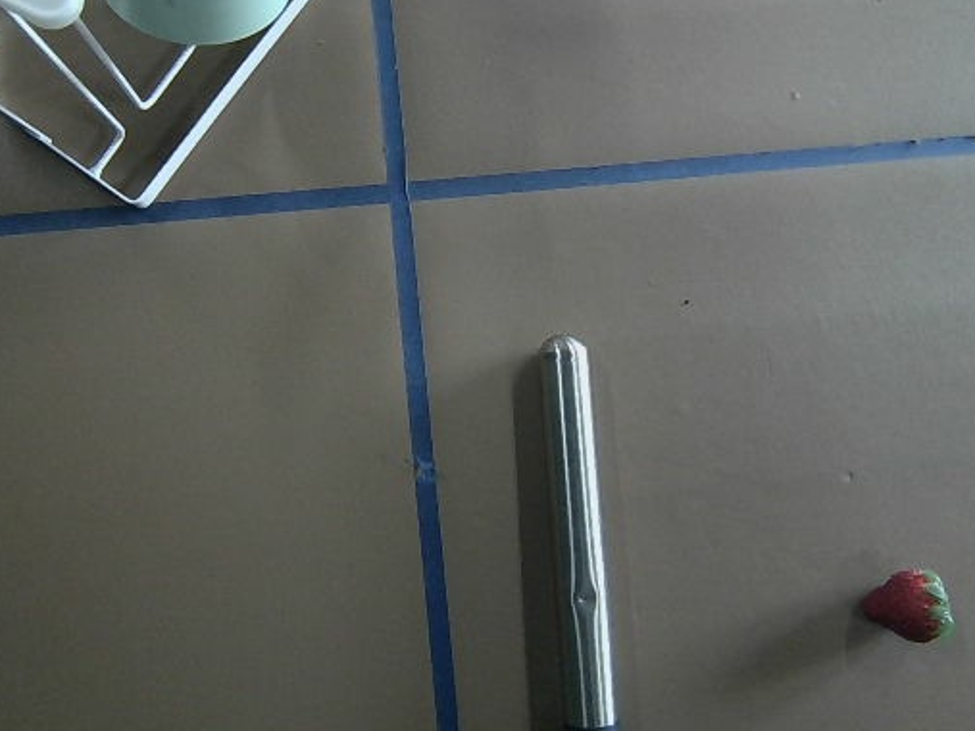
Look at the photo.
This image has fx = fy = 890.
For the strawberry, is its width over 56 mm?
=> No
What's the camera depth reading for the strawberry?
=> Around 404 mm
